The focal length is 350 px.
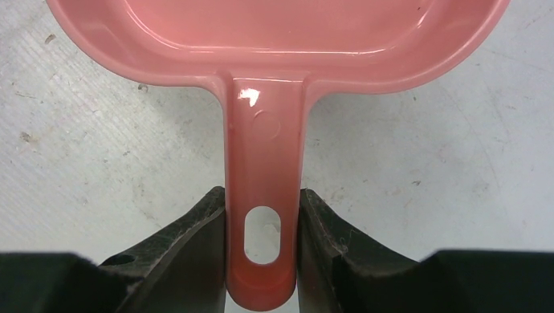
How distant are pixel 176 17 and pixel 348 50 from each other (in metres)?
0.064

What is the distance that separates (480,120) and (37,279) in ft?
0.973

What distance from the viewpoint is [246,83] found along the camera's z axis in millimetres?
110

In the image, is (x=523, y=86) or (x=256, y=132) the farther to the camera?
(x=523, y=86)

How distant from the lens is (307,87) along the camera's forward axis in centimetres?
11.0

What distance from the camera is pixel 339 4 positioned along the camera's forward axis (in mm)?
123

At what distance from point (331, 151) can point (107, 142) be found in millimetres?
155

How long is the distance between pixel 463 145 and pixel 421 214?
0.062 meters

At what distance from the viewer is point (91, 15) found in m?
0.112

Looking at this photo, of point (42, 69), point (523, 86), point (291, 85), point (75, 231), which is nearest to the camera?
point (291, 85)

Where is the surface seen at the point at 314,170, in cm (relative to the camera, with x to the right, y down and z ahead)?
(2.7, 1.0, 25.4)

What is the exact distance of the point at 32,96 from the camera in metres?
0.217

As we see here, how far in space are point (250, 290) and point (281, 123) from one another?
2.40 inches

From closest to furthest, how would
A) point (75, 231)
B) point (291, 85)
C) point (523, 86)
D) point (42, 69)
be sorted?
point (291, 85) → point (42, 69) → point (75, 231) → point (523, 86)

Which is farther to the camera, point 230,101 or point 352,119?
point 352,119

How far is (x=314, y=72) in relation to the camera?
116mm

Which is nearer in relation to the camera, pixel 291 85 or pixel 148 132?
pixel 291 85

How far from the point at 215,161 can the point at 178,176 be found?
28 millimetres

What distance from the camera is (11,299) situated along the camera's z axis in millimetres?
31

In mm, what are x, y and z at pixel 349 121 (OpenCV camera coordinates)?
(52, -25, 252)

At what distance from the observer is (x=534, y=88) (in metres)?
0.268

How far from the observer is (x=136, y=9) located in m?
0.126

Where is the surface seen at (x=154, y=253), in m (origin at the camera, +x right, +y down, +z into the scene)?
(-0.028, 0.022, 0.078)
